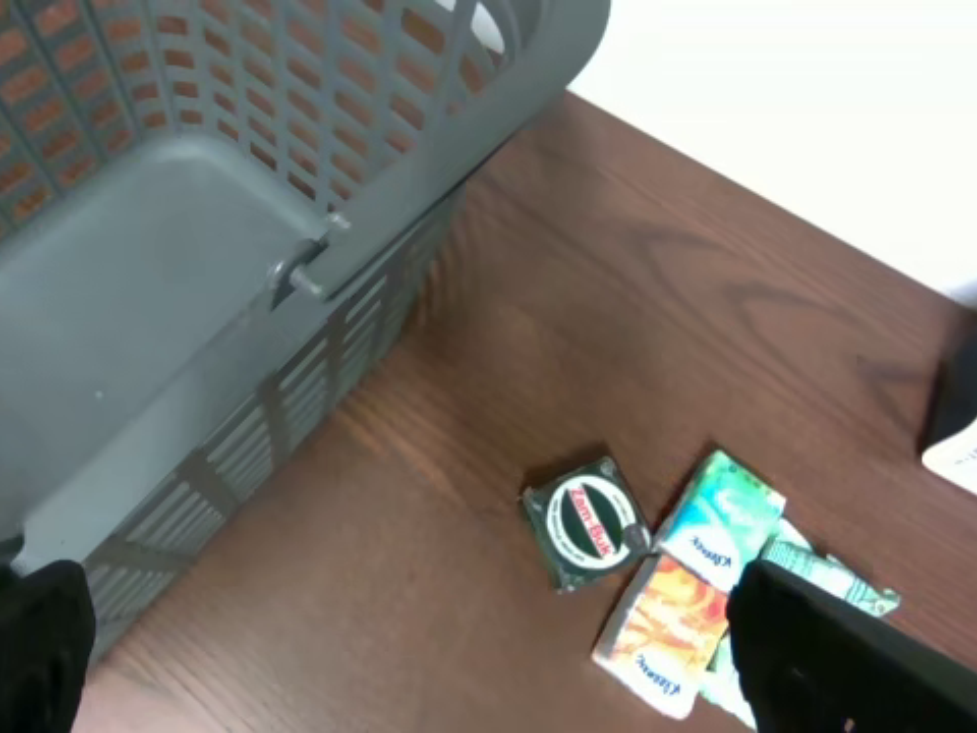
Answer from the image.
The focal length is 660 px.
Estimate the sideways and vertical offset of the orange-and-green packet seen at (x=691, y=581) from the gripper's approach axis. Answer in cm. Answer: right: 17, down: 21
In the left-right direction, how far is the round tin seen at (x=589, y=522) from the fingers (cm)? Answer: right: 11
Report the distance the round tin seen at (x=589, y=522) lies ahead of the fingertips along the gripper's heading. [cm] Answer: 25
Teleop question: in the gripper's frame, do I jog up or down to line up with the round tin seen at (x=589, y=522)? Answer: down
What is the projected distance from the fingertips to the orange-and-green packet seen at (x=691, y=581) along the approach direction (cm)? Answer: 22
